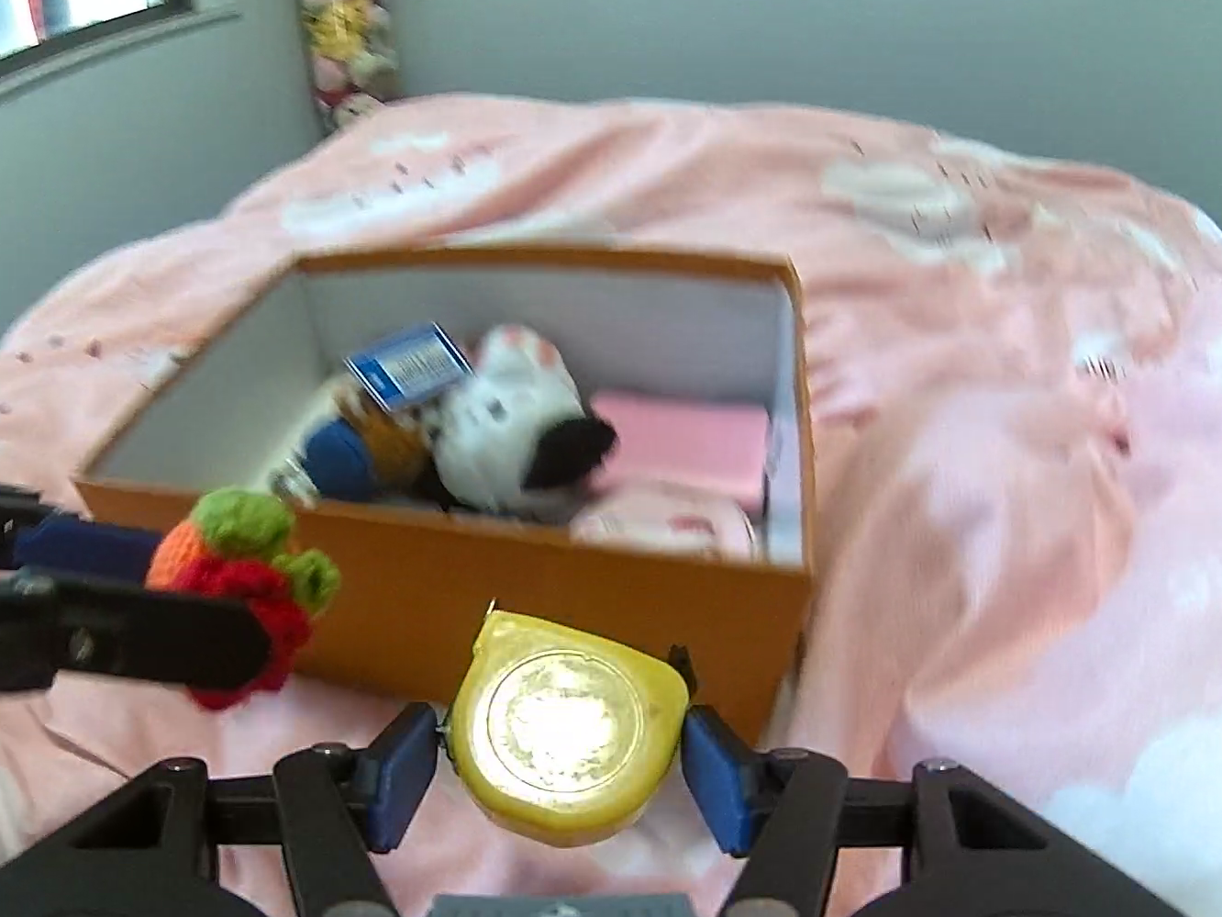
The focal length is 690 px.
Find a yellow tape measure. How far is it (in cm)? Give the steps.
Location: (567, 732)
Edge pixels: (455, 697), (667, 774)
Size in pixels = sqrt((667 - 455)**2 + (774 - 697)**2) = 226 px
Physical size ~ 4.5 cm
Distance from the camera = focal length * physical size / size in pixels = 690 * 4.5 / 226 = 13.7 cm
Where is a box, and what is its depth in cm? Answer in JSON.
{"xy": [575, 599], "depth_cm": 20.6}
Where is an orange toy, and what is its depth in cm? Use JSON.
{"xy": [242, 561], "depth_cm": 13.1}
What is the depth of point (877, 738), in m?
0.196
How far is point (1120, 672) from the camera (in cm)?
14.7
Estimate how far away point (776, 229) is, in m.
0.450
